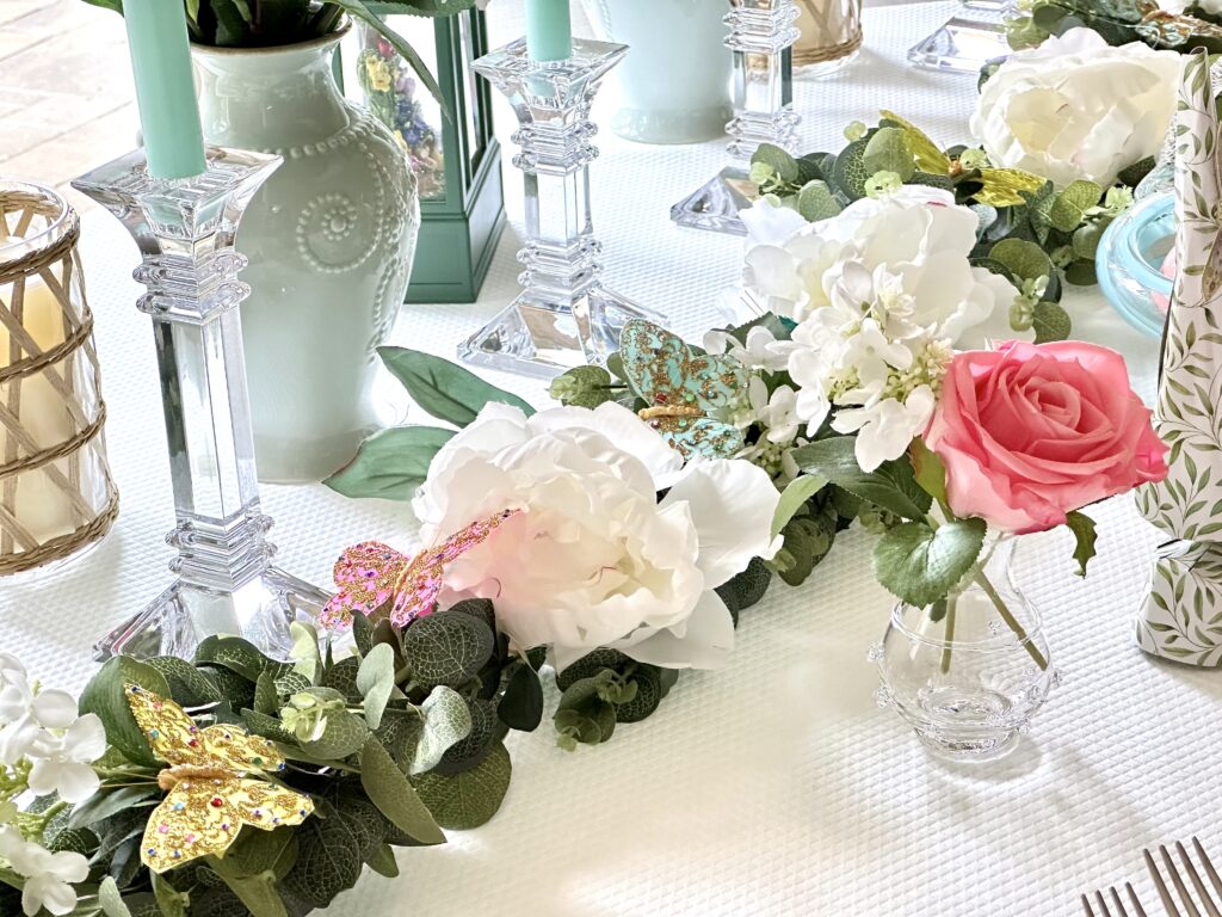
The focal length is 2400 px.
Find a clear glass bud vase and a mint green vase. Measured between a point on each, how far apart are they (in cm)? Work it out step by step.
Clear glass bud vase: pixel (969, 663), depth: about 88.6 cm
Mint green vase: pixel (313, 250), depth: about 103.3 cm
Gap in the image plane: about 30.8 cm
Depth gap = 103.3 - 88.6 = 14.7 cm
Distance = sqrt(gap in the image plane^2 + depth gap^2) = sqrt(30.8^2 + 14.7^2) = 34.1 cm
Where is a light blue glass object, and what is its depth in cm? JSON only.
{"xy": [1139, 262], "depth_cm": 100.3}
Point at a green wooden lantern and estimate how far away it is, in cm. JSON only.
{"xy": [438, 142], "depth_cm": 120.0}
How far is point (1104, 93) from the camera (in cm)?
119.6
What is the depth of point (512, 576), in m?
0.89
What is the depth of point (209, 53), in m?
1.01
